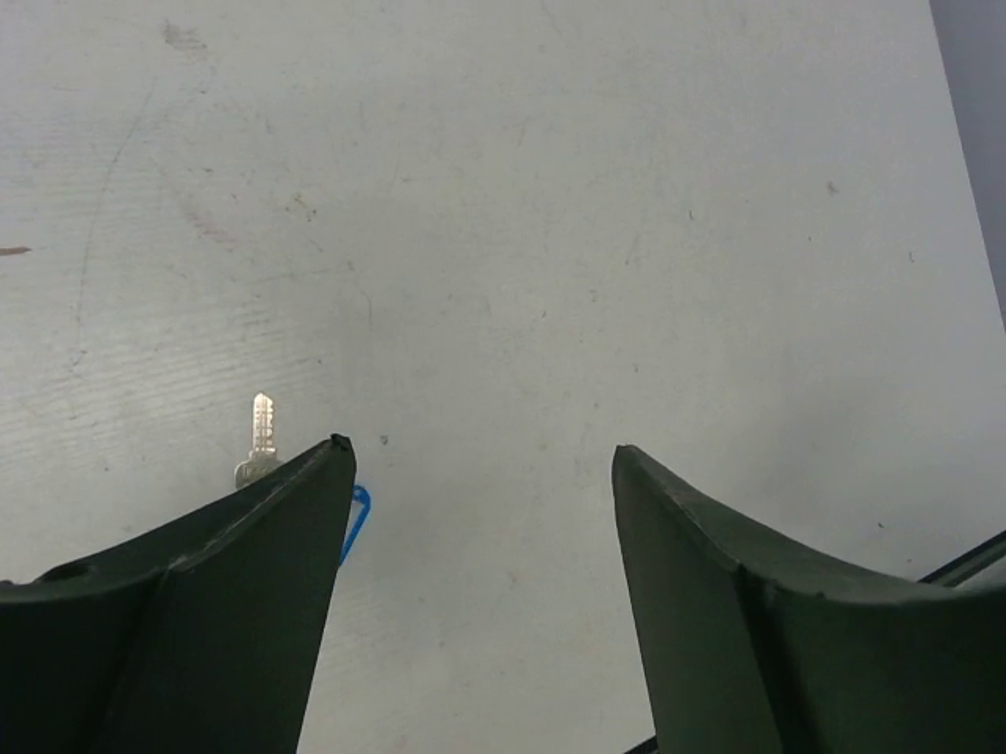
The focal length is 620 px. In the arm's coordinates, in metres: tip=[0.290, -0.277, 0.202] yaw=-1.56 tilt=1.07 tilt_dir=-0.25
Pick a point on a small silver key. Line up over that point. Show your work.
Small silver key: at (263, 446)
Spot straight below the gripper: (342, 457)
Offset right in the picture ≈ -0.039 m
Offset up in the picture ≈ 0.004 m
Picture right, in the arm's axes = (cos(yaw), sin(yaw)) = (cos(-1.56), sin(-1.56)) = (0.011, -1.000)
Picture up, in the arm's axes = (-sin(yaw), cos(yaw)) = (1.000, 0.011)
Move = offset right × picture right + offset up × picture up = -0.039 × (0.011, -1.000) + 0.004 × (1.000, 0.011) = (0.004, 0.039) m
Goal = tip + move = (0.290, -0.277) + (0.004, 0.039) = (0.294, -0.238) m
Distance to move = √(0.004² + 0.039²) = 0.039 m
Lined up before the move (within 0.02 m)? 0.039 ≥ 0.02, so no
